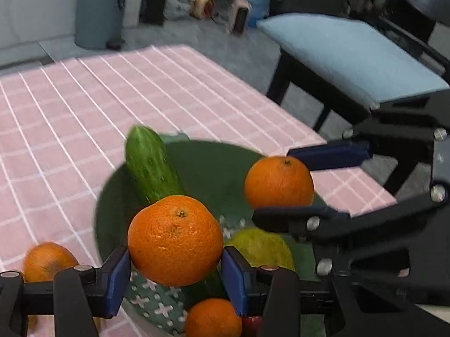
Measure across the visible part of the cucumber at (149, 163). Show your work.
Real size ≈ 2.9 cm
Opposite edges: (130, 172), (168, 156)
Size in pixels = √((168 − 130)² + (172 − 156)²) = 41 px
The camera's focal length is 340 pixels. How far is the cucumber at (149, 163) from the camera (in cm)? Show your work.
Distance from the camera = focal length × real size / size in pixels = 340 × 2.9 / 41 = 24.0 cm
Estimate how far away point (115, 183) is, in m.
0.24
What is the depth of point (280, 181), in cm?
18.4
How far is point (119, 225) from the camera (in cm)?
25.4
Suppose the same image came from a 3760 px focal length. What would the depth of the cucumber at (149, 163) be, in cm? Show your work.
Distance from the camera = focal length × real size / size in pixels = 3760 × 2.9 / 41 = 266.0 cm
